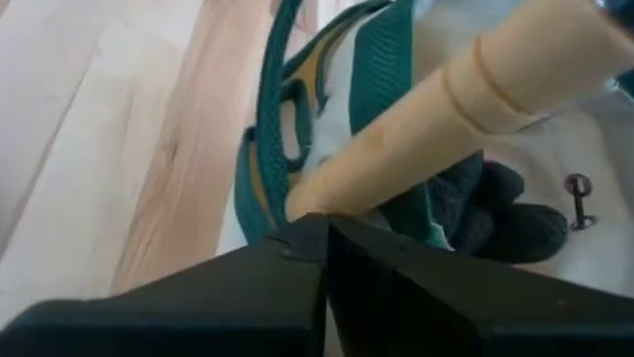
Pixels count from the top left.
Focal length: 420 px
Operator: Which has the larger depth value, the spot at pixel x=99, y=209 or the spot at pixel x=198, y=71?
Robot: spot at pixel x=198, y=71
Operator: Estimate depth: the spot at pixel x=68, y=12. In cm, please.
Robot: 20.6
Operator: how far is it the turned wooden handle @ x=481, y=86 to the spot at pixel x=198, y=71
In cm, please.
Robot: 19.8
